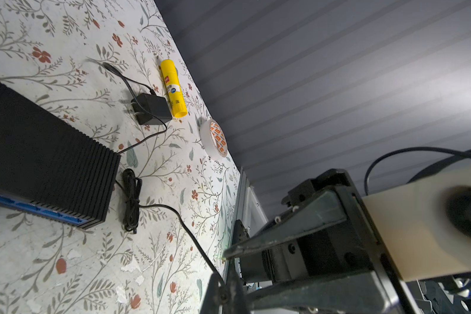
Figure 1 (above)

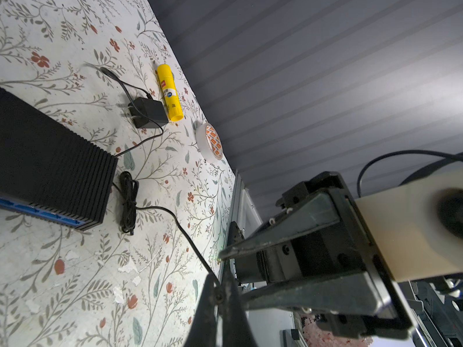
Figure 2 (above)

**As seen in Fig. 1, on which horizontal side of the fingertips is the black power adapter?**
left

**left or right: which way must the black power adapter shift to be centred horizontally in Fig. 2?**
right

